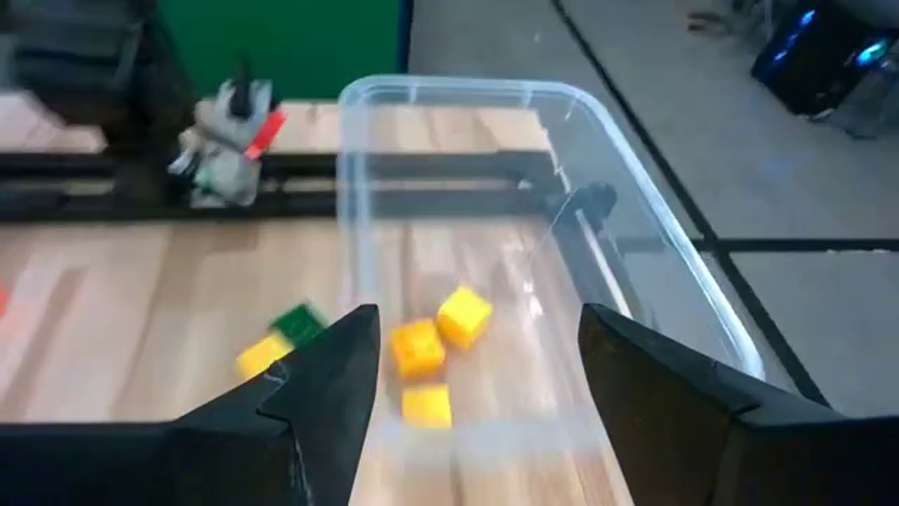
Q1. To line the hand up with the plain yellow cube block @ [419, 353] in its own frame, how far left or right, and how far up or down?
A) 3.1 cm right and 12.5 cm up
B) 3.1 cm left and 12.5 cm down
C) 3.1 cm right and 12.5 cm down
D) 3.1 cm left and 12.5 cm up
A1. B

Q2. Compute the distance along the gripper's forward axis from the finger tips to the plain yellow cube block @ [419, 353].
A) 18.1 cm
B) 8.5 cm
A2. A

